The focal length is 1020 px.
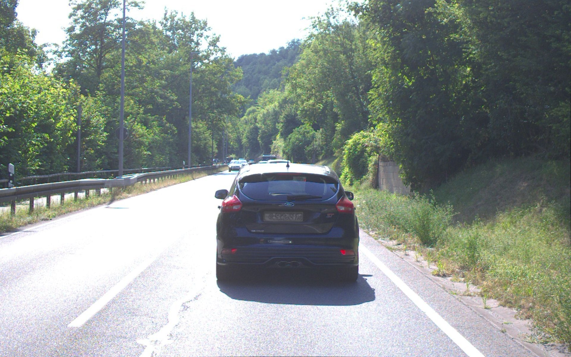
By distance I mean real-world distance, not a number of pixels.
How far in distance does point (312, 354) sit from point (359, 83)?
60211 mm

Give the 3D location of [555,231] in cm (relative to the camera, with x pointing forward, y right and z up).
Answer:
(1627, 434, -89)

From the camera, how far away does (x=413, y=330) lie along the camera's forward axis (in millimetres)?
9191

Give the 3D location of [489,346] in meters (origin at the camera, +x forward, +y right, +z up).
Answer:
(8.44, 1.71, -1.41)

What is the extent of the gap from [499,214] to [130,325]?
495 inches

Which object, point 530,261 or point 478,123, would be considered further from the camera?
point 478,123

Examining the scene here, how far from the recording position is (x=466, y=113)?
1136 inches

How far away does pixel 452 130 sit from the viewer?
94.7 feet

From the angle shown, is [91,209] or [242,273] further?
[91,209]

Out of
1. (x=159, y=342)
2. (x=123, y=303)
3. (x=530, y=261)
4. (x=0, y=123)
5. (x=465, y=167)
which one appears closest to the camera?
(x=159, y=342)

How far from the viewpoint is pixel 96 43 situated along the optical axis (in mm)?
71156

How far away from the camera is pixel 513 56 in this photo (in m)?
21.1

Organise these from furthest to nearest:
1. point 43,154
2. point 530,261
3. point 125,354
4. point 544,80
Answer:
point 43,154 → point 544,80 → point 530,261 → point 125,354

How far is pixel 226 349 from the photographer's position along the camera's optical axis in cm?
826

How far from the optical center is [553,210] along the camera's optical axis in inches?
672

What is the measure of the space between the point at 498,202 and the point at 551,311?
13.0m

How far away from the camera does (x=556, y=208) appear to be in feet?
57.7

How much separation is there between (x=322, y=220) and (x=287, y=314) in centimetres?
196

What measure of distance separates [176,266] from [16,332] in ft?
17.5

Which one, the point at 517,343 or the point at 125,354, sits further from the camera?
the point at 517,343

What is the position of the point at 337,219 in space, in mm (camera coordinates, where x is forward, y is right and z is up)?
(11888, 627, -515)

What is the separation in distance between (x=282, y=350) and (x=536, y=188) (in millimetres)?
13800

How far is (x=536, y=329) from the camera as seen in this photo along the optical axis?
29.9 ft
